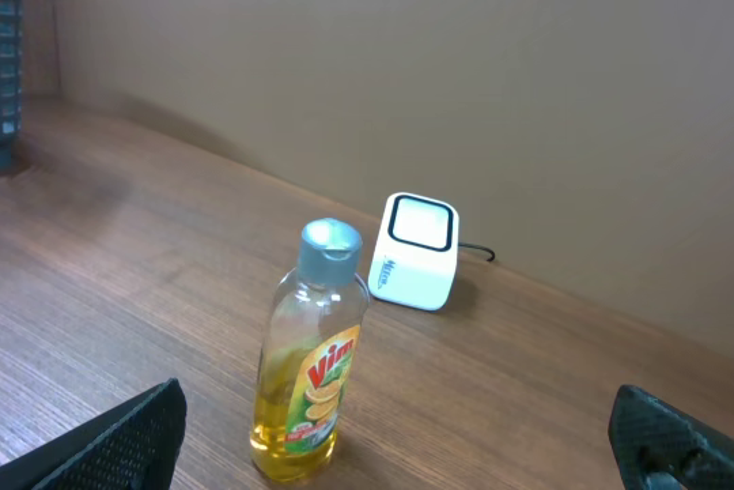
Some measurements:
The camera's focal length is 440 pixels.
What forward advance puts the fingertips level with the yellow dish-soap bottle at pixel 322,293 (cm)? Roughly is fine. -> roughly 12 cm
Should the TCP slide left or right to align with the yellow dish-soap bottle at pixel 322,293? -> left
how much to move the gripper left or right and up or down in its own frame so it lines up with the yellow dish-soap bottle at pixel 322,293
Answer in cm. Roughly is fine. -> left by 4 cm, down by 5 cm
